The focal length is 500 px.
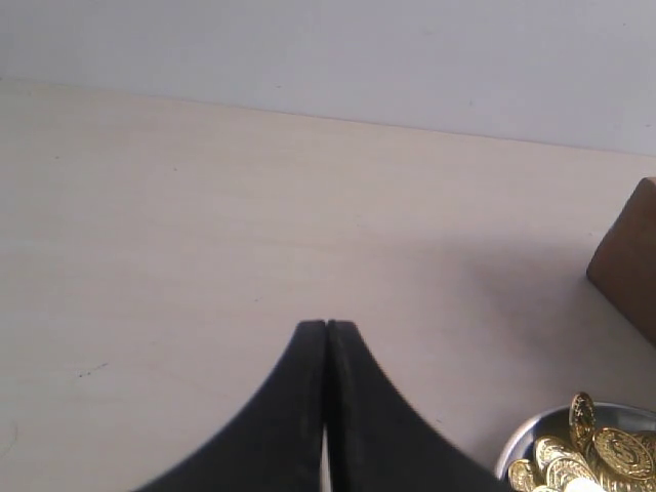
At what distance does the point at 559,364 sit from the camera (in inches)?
14.35

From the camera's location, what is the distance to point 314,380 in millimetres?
88

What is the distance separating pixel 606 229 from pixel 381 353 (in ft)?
1.039

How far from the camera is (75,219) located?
1.393 ft

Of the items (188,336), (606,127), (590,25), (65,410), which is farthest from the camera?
(606,127)

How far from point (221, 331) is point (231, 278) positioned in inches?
2.14

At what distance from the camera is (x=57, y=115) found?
1.877 ft

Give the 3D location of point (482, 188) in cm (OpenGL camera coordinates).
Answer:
(17.4, 3.9, -56.5)

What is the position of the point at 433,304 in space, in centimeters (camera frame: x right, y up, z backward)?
(8.4, -6.4, -39.7)

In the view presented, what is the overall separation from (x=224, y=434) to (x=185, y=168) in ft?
1.538

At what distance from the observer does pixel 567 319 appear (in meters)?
0.405

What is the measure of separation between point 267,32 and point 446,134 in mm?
264

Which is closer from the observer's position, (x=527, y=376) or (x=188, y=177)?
(x=527, y=376)

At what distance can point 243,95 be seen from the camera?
0.649m

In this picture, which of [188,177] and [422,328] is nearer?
[422,328]

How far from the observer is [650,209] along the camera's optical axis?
1.288 feet

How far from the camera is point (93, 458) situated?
26.6cm

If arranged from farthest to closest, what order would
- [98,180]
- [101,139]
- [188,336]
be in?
[101,139] > [98,180] > [188,336]

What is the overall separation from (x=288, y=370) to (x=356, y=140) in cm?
54.7

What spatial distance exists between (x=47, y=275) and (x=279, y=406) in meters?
0.349

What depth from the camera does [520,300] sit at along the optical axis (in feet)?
1.362

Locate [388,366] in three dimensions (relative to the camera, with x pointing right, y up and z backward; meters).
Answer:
(0.042, -0.097, -0.342)

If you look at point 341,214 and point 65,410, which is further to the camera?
point 341,214
